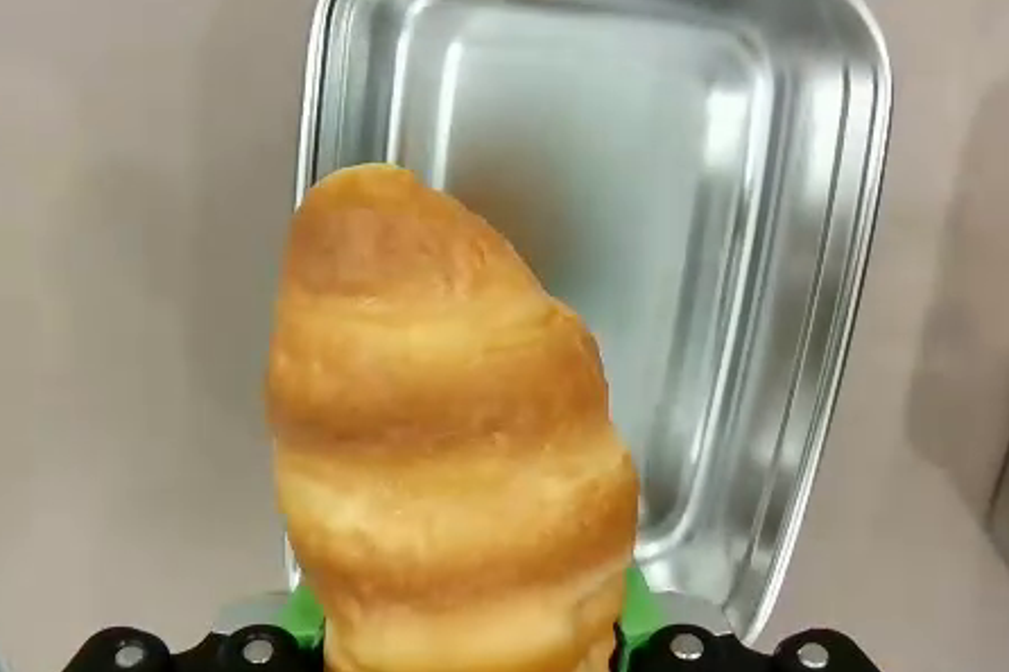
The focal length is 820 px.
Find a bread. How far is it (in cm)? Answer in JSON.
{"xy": [455, 471], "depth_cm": 9.6}
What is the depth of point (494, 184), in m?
0.22
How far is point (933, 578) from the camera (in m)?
0.26
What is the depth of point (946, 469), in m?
0.25
